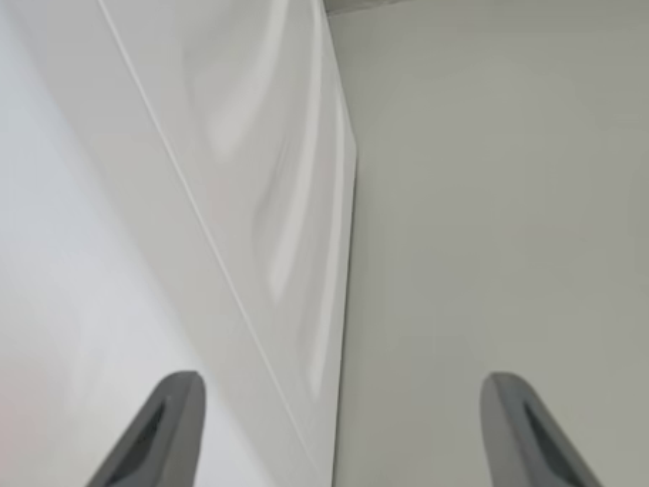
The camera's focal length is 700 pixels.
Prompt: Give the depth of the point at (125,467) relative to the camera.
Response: 0.084 m

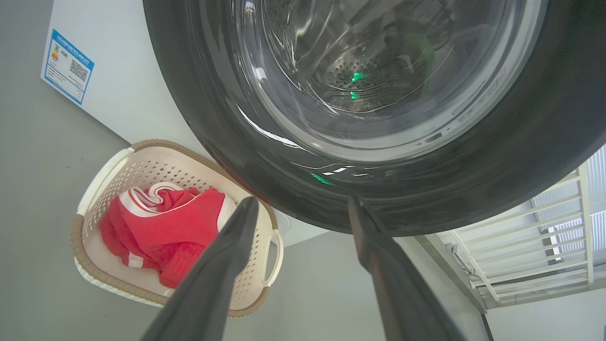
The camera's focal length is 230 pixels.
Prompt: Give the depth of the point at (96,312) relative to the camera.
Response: 0.321 m

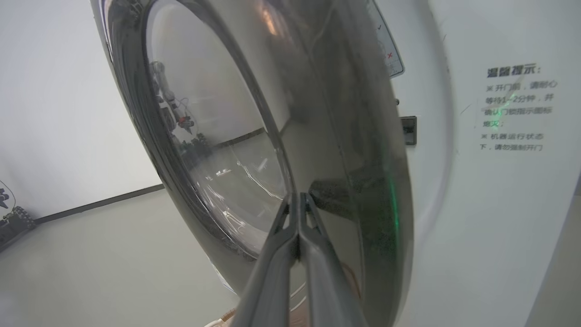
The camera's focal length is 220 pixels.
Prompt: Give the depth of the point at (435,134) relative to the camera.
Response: 0.159 m

